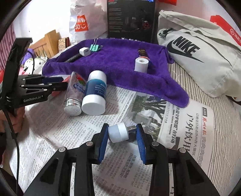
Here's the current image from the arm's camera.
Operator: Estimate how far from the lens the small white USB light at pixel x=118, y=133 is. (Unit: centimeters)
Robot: 10.5 cm
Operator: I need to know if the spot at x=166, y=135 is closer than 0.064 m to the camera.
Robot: no
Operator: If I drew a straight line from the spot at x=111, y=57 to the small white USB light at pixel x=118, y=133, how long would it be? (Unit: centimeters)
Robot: 22.5 cm
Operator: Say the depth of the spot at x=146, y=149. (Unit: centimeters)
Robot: 7.1 cm
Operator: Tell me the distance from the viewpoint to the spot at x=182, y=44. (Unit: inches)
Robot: 7.6 in
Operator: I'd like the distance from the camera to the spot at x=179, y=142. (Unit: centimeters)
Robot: 11.2 cm
